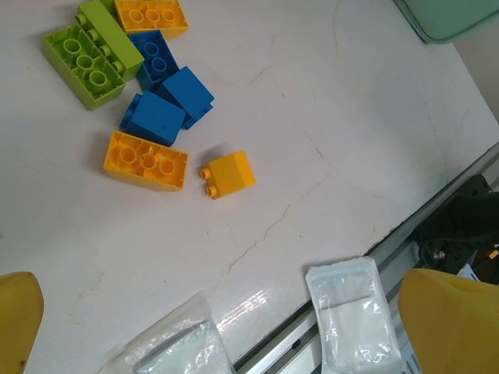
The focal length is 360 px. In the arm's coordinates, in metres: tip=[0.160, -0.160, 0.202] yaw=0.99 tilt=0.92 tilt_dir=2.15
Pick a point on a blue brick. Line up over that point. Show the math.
Blue brick: at (153, 119)
Going straight down, the gripper lands at: (93, 293)
Error right in the picture ≈ 0.026 m
Error up in the picture ≈ 0.127 m
Picture right, in the arm's axes = (cos(yaw), sin(yaw)) = (cos(0.99), sin(0.99)) = (0.549, 0.836)
Picture up, in the arm's axes = (-sin(yaw), cos(yaw)) = (-0.836, 0.549)
Move = error right × picture right + error up × picture up = 0.026 × (0.549, 0.836) + 0.127 × (-0.836, 0.549) = (-0.092, 0.091) m
New position = tip + move = (0.160, -0.160) + (-0.092, 0.091) = (0.068, -0.069) m
Length of the move = √((-0.092)² + 0.091²) = 0.129 m
Lined up already (within 0.02 m)? 0.129 ≥ 0.02, so no
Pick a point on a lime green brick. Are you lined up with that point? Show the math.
Lime green brick: at (71, 51)
Going straight down, the gripper lands at: (93, 293)
Error right in the picture ≈ -0.039 m
Error up in the picture ≈ 0.181 m
Picture right, in the arm's axes = (cos(yaw), sin(yaw)) = (cos(0.99), sin(0.99)) = (0.549, 0.836)
Picture up, in the arm's axes = (-sin(yaw), cos(yaw)) = (-0.836, 0.549)
Move = error right × picture right + error up × picture up = -0.039 × (0.549, 0.836) + 0.181 × (-0.836, 0.549) = (-0.173, 0.067) m
New position = tip + move = (0.160, -0.160) + (-0.173, 0.067) = (-0.013, -0.093) m
Length of the move = √((-0.173)² + 0.067²) = 0.186 m
Lined up (within 0.02 m)? 0.186 ≥ 0.02, so no
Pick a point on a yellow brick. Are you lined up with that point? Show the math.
Yellow brick: at (228, 174)
Going straight down, the gripper lands at: (93, 293)
Error right in the picture ≈ 0.097 m
Error up in the picture ≈ 0.095 m
Picture right, in the arm's axes = (cos(yaw), sin(yaw)) = (cos(0.99), sin(0.99)) = (0.549, 0.836)
Picture up, in the arm's axes = (-sin(yaw), cos(yaw)) = (-0.836, 0.549)
Move = error right × picture right + error up × picture up = 0.097 × (0.549, 0.836) + 0.095 × (-0.836, 0.549) = (-0.026, 0.133) m
New position = tip + move = (0.160, -0.160) + (-0.026, 0.133) = (0.134, -0.027) m
Length of the move = √((-0.026)² + 0.133²) = 0.136 m
Lined up (within 0.02 m)? 0.136 ≥ 0.02, so no
